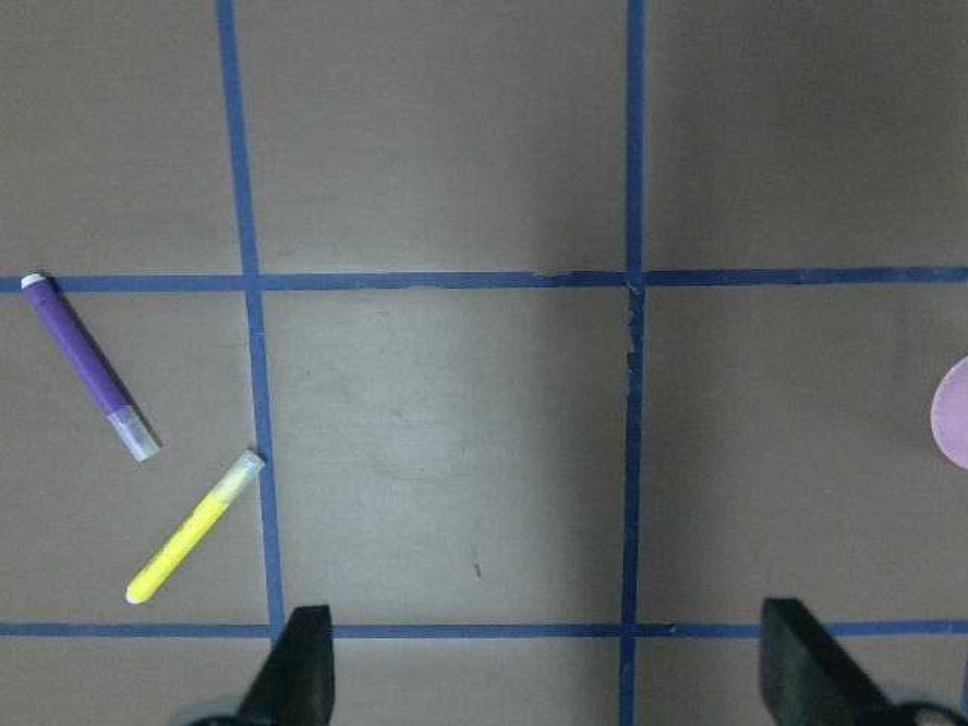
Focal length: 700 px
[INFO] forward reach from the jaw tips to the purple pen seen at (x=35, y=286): 28 cm
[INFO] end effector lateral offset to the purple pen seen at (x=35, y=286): left by 29 cm
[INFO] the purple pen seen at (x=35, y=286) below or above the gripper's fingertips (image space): above
